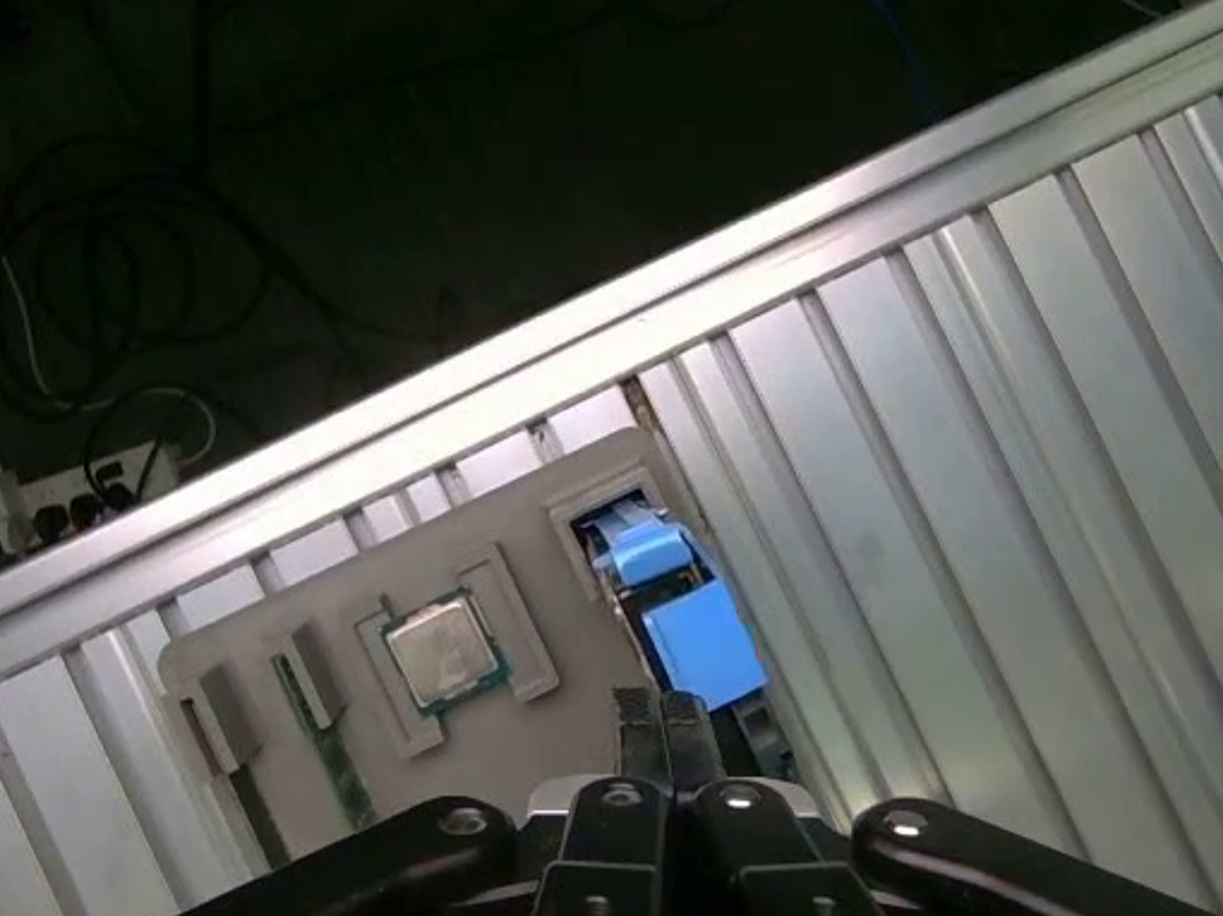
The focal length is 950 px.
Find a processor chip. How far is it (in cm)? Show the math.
Pixel: (440, 643)
Opposite edges: (422, 608), (466, 696)
Size in the image = sqrt((466 - 422)^2 + (696 - 608)^2) = 98 px
True size ≈ 3.6 cm
Distance from the camera = focal length * true size / size in the image = 950 * 3.6 / 98 = 34.9 cm
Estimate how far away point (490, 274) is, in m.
1.196
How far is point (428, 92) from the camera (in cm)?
120.3
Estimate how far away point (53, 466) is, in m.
1.171
